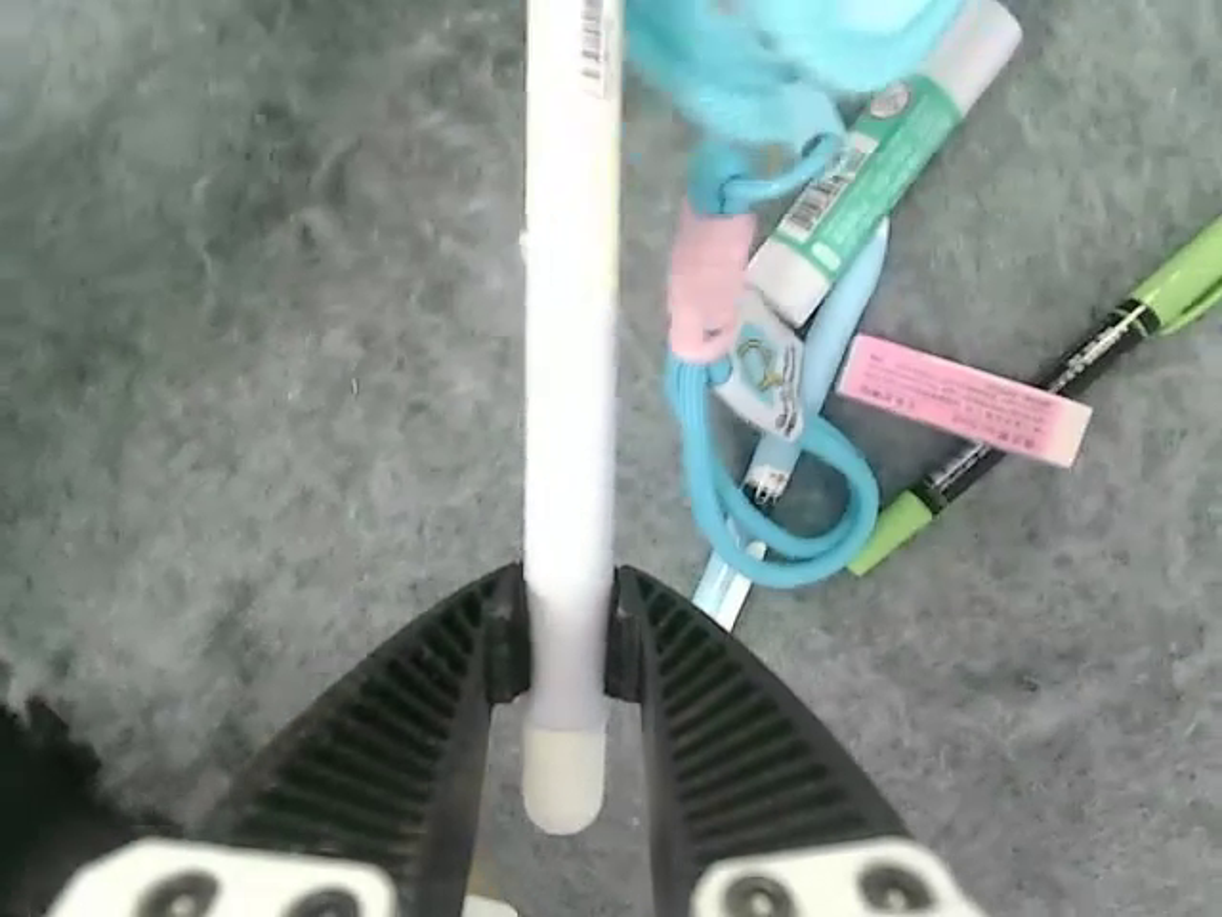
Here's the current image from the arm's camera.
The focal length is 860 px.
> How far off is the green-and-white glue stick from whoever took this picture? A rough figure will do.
8 inches
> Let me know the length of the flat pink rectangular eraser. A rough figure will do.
2 inches
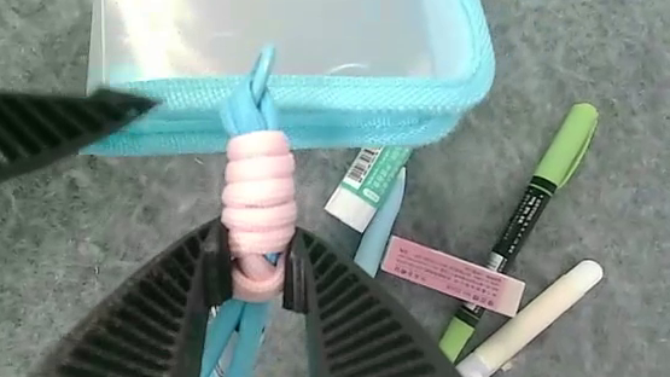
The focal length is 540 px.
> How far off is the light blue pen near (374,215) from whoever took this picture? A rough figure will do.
9 inches
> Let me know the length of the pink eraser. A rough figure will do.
2 inches
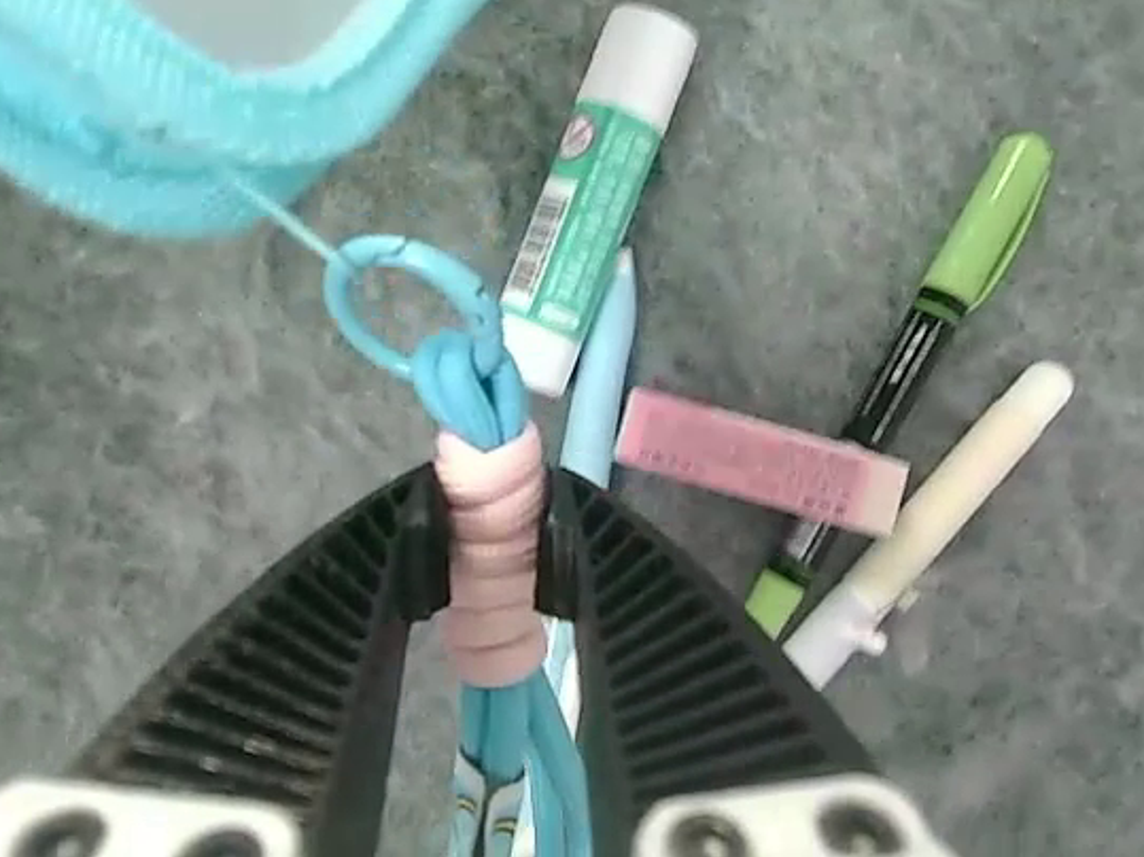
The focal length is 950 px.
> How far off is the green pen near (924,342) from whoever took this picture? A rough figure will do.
8 inches
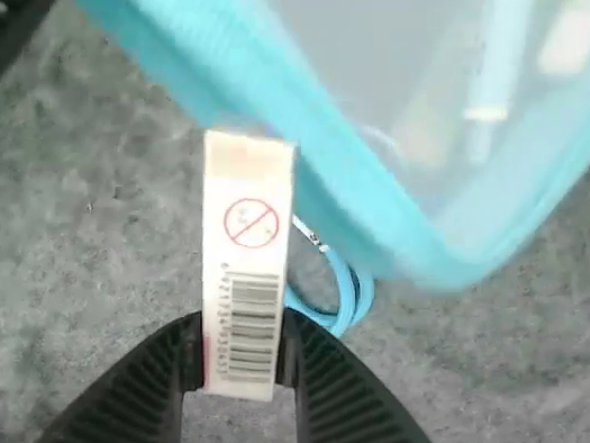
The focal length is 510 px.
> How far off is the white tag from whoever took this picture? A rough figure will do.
4 inches
